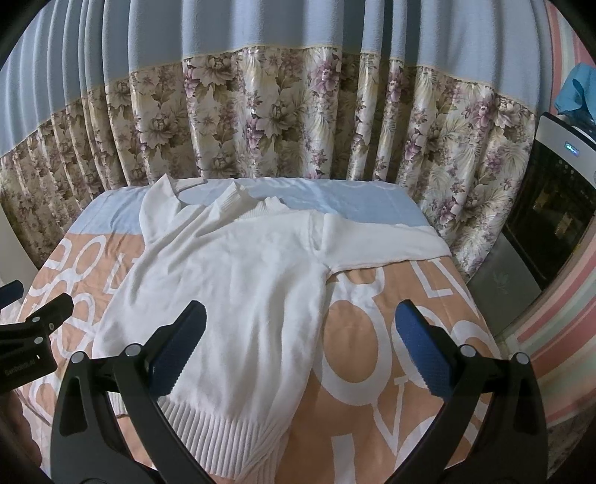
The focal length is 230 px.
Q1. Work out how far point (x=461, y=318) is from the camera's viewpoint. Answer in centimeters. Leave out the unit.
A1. 30.8

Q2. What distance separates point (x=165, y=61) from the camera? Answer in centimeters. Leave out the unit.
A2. 53.1

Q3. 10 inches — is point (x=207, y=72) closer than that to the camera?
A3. no

